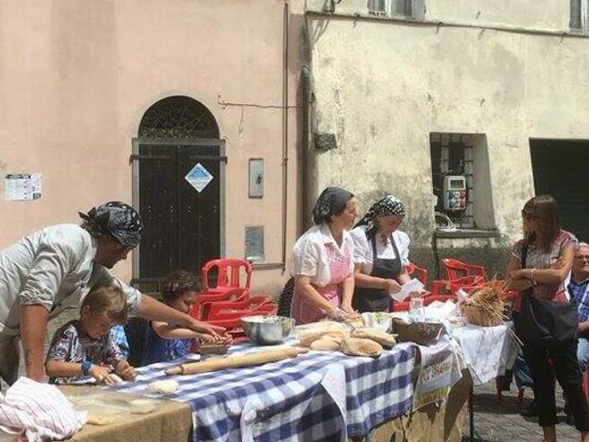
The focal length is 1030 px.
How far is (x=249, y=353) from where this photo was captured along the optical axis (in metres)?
5.14

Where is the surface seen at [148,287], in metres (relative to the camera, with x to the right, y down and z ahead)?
(-1.98, 0.89, 13.89)

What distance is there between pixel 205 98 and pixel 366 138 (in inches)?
97.0

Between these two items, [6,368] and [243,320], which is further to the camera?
[243,320]

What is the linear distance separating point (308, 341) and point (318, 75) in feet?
30.7

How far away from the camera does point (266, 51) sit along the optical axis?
14.4 meters

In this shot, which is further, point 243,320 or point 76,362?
point 243,320

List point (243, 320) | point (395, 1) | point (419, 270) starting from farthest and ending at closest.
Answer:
point (395, 1) → point (419, 270) → point (243, 320)

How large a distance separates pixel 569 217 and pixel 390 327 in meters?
12.1

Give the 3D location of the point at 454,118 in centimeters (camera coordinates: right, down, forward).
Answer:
(244, -156, 1562)

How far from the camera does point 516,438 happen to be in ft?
23.9

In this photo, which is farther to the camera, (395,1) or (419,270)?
(395,1)

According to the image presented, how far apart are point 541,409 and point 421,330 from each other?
1.43 meters

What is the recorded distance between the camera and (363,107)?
48.7ft

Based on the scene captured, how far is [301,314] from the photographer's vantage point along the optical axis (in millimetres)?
6983

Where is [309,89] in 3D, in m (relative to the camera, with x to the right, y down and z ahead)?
(0.21, -1.87, 14.55)

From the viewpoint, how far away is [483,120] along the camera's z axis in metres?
15.8

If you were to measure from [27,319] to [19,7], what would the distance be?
31.4ft

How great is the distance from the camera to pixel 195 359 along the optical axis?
5.07 meters

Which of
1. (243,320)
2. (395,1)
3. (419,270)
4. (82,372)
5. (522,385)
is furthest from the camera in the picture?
(395,1)

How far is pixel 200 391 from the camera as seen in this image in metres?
4.36

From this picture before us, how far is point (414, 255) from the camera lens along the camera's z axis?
49.4 feet

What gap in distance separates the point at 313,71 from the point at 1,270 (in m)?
10.4
